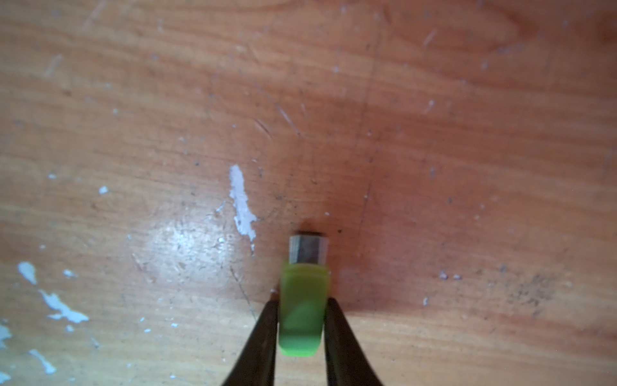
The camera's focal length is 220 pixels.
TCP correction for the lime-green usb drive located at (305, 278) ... Right by 1 millimetre, then up by 22 millimetres.
